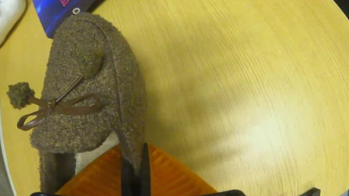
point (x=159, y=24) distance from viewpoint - 0.285m.
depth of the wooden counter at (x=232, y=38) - 0.260m.
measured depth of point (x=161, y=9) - 0.289m.
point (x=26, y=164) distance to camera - 0.296m.
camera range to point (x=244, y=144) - 0.240m.
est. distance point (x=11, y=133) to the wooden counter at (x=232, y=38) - 0.447m.
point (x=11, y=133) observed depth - 0.313m.
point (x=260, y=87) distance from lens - 0.245m.
